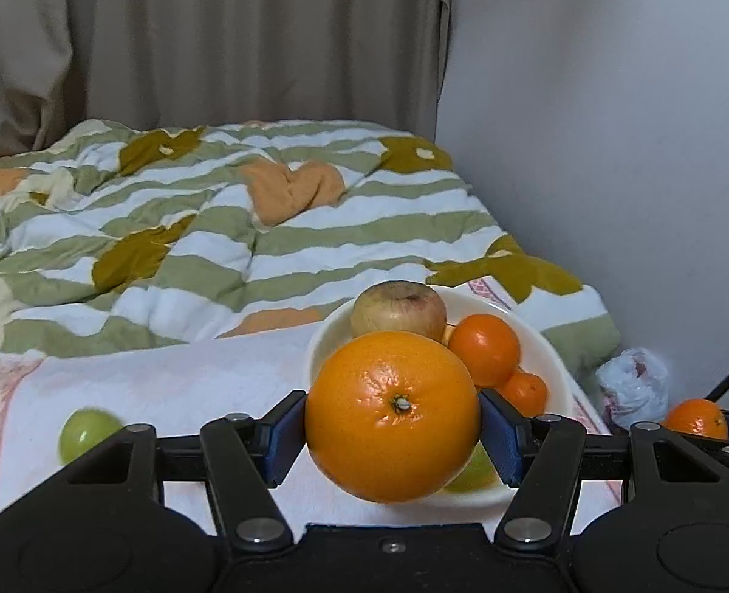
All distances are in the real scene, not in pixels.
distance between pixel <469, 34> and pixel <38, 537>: 131.3 cm
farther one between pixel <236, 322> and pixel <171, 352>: pixel <236, 322>
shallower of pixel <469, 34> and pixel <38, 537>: pixel <38, 537>
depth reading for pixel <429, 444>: 12.2 cm
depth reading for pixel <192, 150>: 102.7 cm
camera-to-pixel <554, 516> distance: 6.4 cm
